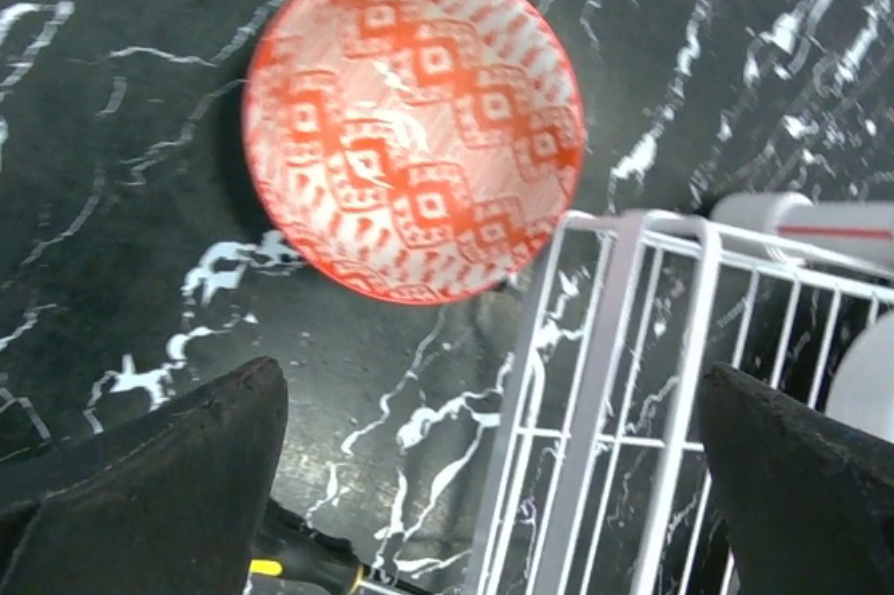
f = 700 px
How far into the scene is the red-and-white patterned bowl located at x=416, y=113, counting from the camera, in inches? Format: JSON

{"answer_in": 10.9}

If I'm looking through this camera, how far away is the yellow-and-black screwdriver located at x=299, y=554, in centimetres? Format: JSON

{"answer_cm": 27.5}

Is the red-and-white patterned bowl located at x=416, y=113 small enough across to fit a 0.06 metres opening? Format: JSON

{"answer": false}

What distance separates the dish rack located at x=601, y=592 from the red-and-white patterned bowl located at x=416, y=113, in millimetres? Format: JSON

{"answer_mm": 254}

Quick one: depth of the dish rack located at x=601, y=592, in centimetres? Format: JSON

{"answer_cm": 35.6}

